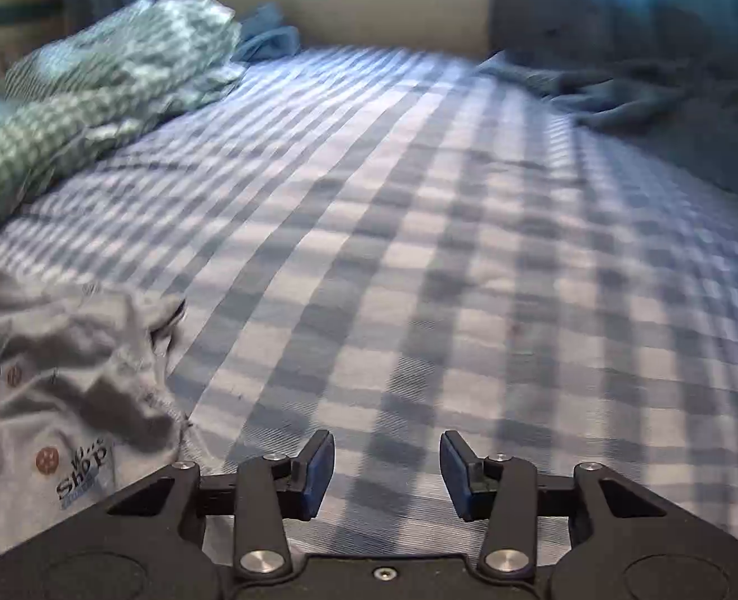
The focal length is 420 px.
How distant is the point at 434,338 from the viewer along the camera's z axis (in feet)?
0.798

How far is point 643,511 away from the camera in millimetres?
62

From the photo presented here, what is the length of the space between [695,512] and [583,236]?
0.242 m

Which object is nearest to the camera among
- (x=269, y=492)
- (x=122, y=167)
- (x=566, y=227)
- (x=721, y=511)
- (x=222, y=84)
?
(x=269, y=492)

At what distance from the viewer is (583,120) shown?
1.763ft

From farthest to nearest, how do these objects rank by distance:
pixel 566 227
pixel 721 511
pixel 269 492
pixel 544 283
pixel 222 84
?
pixel 222 84, pixel 566 227, pixel 544 283, pixel 721 511, pixel 269 492

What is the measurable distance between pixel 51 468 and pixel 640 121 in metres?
0.823

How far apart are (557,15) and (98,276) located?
102.0 centimetres

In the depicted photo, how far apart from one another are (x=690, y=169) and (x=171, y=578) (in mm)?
713

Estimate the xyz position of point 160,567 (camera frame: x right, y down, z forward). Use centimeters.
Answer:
(-3.2, 3.9, 4.7)

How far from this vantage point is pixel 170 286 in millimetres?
283

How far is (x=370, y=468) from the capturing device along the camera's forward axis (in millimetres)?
186

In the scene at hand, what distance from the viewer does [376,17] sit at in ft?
2.838

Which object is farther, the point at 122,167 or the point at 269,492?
the point at 122,167

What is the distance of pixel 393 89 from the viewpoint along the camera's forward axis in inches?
24.68

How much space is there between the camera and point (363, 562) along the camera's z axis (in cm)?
5.3

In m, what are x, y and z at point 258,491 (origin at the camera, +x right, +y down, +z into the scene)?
(-0.022, 0.037, 0.075)

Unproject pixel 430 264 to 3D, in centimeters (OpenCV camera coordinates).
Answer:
(4.3, -2.5, 29.3)

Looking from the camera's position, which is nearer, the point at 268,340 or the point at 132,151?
the point at 268,340

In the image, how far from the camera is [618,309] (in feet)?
0.858

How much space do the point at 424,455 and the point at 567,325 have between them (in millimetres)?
133

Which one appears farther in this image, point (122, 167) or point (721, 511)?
point (122, 167)

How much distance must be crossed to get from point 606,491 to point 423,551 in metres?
0.112
